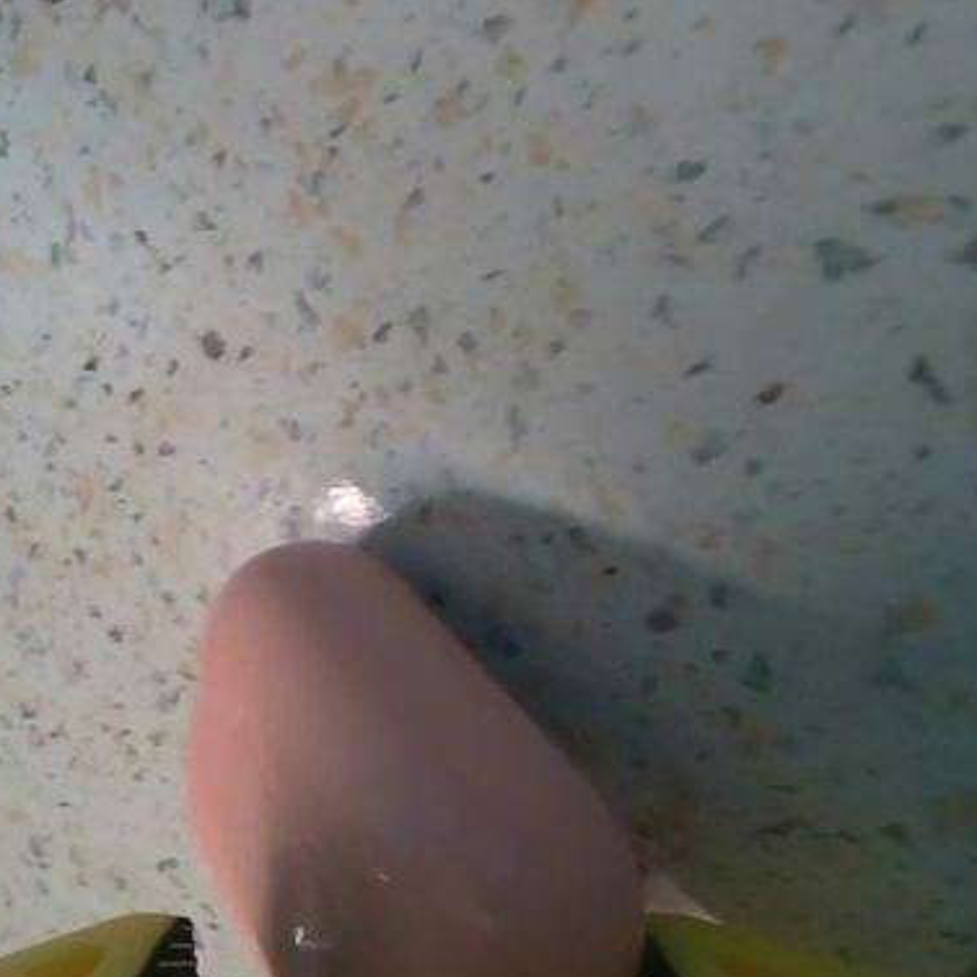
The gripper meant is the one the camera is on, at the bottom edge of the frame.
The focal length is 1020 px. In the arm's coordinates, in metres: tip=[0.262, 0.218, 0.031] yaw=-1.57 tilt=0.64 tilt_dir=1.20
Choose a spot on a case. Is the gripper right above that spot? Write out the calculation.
Case: at (397, 838)
Spot straight below the gripper: (402, 965)
Offset right in the image ≈ 0.006 m
Offset up in the image ≈ 0.019 m
Image right, in the arm's axes = (cos(yaw), sin(yaw)) = (cos(-1.57), sin(-1.57)) = (0.001, -1.000)
Image up, in the arm's axes = (-sin(yaw), cos(yaw)) = (1.000, 0.001)
Move = offset right × image right + offset up × image up = 0.006 × (0.001, -1.000) + 0.019 × (1.000, 0.001) = (0.019, -0.006) m
Goal = tip + move = (0.262, 0.218) + (0.019, -0.006) = (0.281, 0.212) m
Distance to move = √(0.019² + (-0.006)²) = 0.01992 m
Lined up (within 0.02 m)? 0.01992 < 0.02, so yes
